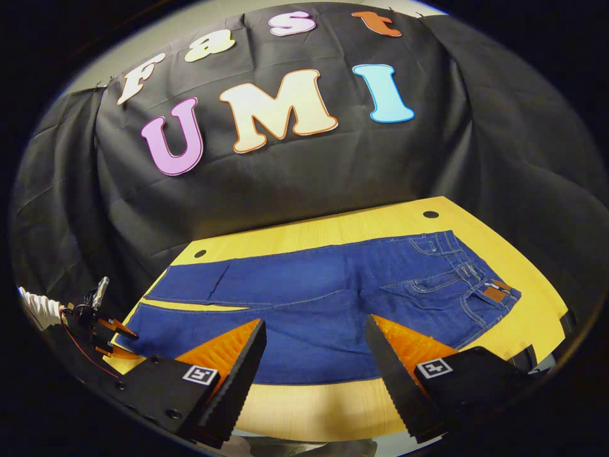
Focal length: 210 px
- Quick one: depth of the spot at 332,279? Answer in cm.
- 43.0 centimetres
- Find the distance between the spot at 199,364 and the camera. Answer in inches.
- 3.0 inches
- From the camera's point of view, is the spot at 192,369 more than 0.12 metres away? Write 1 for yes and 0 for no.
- 0
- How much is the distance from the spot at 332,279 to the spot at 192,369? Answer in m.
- 0.385 metres
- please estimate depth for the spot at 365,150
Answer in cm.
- 64.6 centimetres
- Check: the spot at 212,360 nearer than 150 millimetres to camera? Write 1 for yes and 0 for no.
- 1
